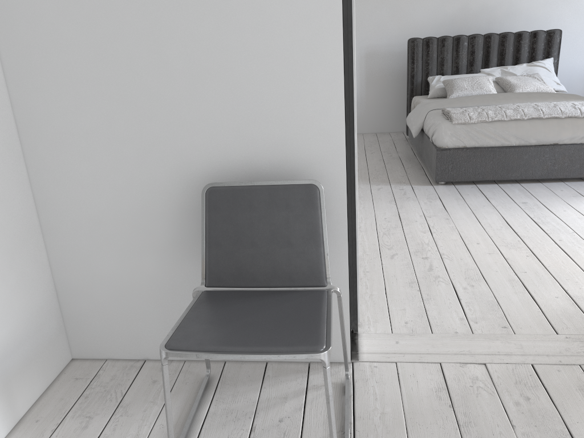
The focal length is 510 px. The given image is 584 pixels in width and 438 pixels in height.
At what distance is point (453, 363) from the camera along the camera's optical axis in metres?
2.00

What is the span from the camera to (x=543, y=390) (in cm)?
182

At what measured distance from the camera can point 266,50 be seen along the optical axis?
1.67 meters

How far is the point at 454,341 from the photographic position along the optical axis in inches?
83.6

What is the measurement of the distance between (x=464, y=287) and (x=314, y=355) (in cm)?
149

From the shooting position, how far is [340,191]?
1805 millimetres

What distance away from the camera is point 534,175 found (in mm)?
4132

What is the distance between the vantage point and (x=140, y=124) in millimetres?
1799

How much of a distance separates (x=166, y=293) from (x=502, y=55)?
203 inches

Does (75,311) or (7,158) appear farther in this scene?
(75,311)

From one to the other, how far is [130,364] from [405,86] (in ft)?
17.5

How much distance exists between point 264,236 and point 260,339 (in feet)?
1.35

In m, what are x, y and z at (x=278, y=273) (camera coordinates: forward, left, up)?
(1.73, 0.05, -0.19)

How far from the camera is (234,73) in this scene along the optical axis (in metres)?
1.71

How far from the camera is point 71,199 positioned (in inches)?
75.9

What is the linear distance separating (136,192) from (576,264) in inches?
91.6

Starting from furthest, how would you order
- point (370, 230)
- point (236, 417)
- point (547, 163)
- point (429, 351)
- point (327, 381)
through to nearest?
point (547, 163) → point (370, 230) → point (429, 351) → point (236, 417) → point (327, 381)

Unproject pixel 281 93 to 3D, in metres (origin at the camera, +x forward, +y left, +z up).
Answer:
(1.71, 0.04, 0.42)

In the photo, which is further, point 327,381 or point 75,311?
point 75,311

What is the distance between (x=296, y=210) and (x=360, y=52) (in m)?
5.15

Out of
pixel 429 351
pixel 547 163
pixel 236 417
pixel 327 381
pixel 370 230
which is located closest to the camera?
pixel 327 381

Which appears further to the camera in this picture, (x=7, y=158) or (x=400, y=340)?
(x=400, y=340)

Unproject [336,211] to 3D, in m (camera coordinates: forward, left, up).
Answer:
(1.83, -0.16, 0.02)
